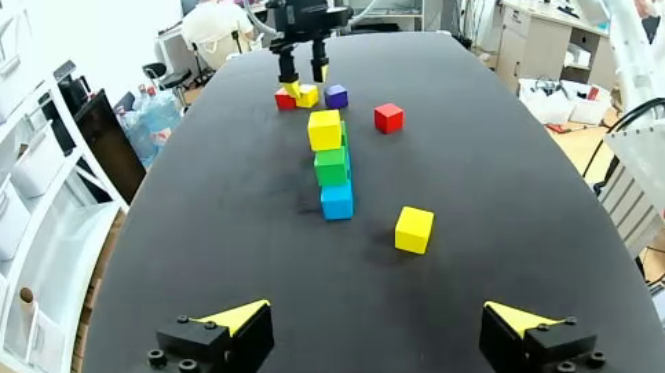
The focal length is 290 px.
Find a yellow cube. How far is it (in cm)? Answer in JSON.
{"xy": [415, 222], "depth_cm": 27.6}
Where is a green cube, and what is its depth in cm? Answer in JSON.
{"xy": [329, 163], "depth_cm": 28.7}
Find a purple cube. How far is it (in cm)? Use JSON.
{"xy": [336, 94], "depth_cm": 45.1}
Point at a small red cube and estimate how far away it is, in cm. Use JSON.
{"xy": [387, 114], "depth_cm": 40.2}
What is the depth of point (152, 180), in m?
0.374
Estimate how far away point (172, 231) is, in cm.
30.7
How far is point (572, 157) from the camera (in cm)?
157.2
